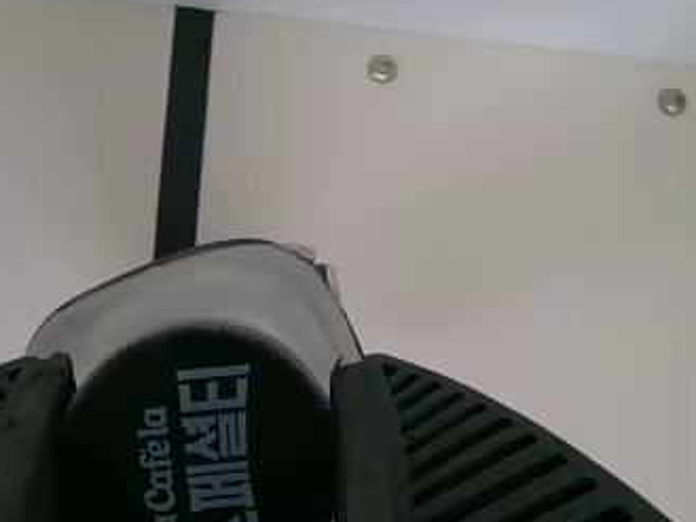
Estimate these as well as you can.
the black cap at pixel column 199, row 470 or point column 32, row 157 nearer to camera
black cap at pixel column 199, row 470
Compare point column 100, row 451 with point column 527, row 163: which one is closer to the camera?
point column 100, row 451
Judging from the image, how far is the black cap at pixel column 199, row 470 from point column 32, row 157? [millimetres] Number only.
293
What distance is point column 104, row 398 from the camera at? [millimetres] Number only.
100
